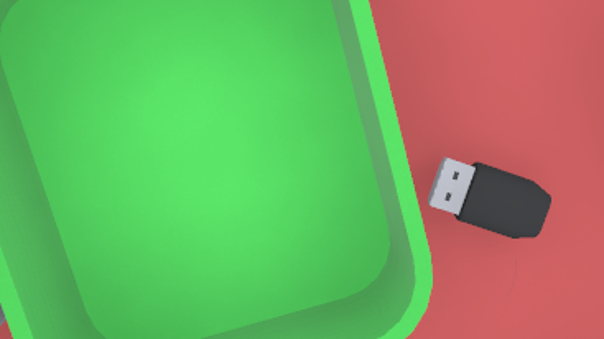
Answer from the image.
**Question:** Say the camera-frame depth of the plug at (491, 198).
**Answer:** 19.8 cm

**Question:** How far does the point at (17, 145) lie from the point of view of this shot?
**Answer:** 19.0 cm

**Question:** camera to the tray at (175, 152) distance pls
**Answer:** 20.0 cm

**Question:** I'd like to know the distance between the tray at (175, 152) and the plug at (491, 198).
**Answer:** 8.7 cm

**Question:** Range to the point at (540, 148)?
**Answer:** 20.7 cm

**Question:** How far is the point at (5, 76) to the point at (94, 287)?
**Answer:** 6.0 cm

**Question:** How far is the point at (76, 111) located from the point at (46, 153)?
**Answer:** 1.4 cm

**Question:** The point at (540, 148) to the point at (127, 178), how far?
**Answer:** 11.6 cm

